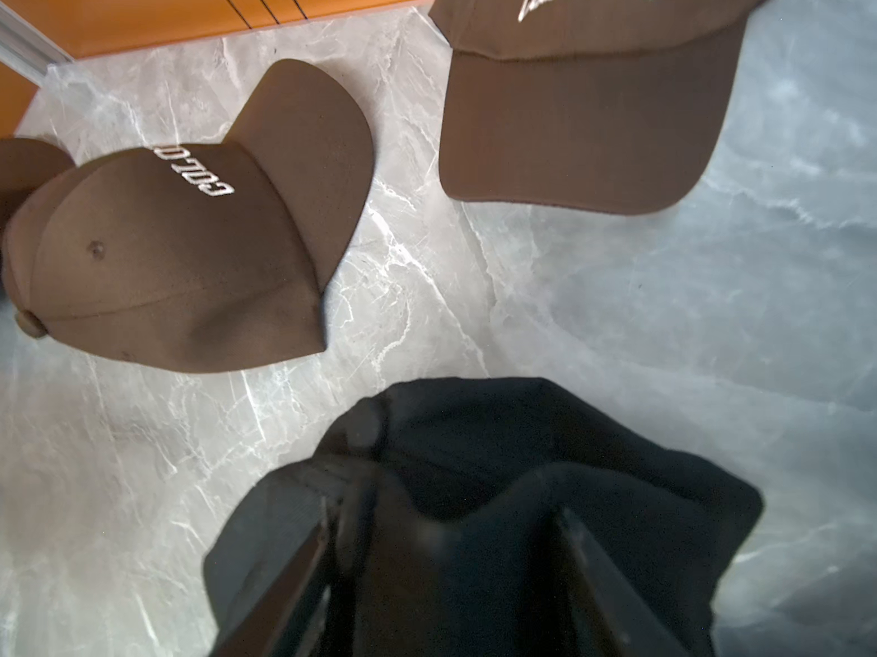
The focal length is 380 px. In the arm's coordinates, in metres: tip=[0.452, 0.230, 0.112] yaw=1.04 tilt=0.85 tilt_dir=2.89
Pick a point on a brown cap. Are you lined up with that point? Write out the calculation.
Brown cap: pixel (592, 75)
Going straight down, the gripper lands at: (511, 496)
Gap right in the image ≈ 0.058 m
Gap up in the image ≈ 0.186 m
Image right, in the arm's axes = (cos(yaw), sin(yaw)) = (cos(1.04), sin(1.04)) = (0.506, 0.862)
Image up, in the arm's axes = (-sin(yaw), cos(yaw)) = (-0.862, 0.506)
Move = gap right * image right + gap up * image up = 0.058 * (0.506, 0.862) + 0.186 * (-0.862, 0.506) = (-0.131, 0.144) m
New position = tip + move = (0.452, 0.230) + (-0.131, 0.144) = (0.321, 0.374) m
Length of the move = sqrt((-0.131)^2 + 0.144^2) = 0.195 m
Lined up (within 0.02 m)? 0.195 >= 0.02, so no
